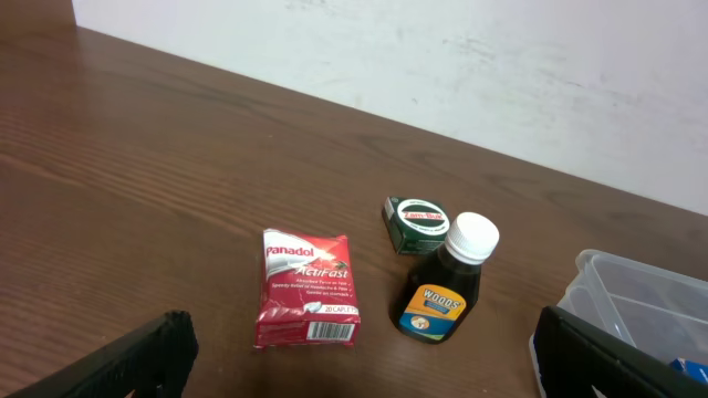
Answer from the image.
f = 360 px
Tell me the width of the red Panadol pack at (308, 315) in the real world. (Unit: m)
In reality, the red Panadol pack at (308, 315) is 0.066 m wide.
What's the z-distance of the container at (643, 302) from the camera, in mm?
The distance between the lens and the container at (643, 302) is 266 mm.
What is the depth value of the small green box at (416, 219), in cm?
The small green box at (416, 219) has a depth from the camera of 36.1 cm.
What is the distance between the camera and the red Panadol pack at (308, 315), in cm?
The red Panadol pack at (308, 315) appears at a camera distance of 23.8 cm.
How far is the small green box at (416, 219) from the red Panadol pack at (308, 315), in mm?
From the small green box at (416, 219) to the red Panadol pack at (308, 315) it is 164 mm.
